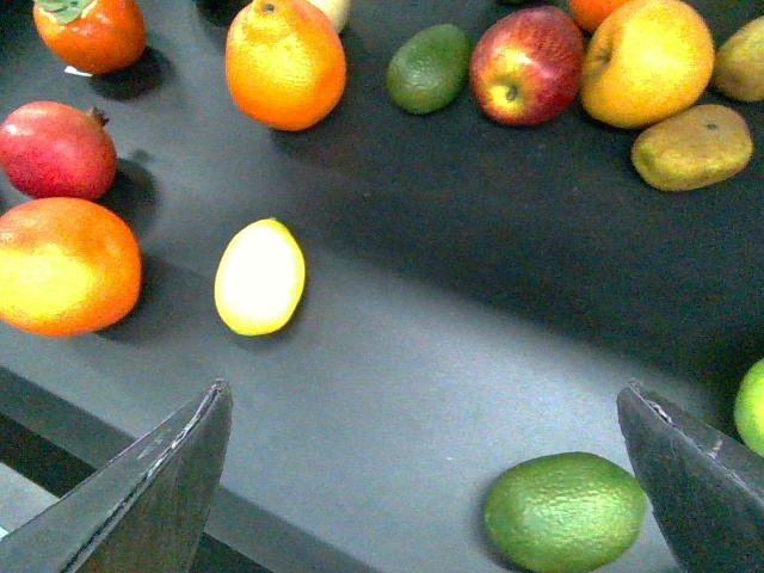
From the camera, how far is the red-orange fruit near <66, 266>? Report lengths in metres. About 0.288 metres from the camera.
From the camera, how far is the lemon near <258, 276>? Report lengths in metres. About 0.297 metres from the camera.
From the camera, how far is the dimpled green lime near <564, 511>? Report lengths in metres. About 0.225 metres from the camera.
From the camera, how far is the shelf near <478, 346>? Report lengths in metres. About 0.309 metres from the camera.
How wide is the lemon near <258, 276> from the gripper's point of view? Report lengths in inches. About 2.3 inches.
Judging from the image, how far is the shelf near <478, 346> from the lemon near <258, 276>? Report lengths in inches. approx 5.8 inches
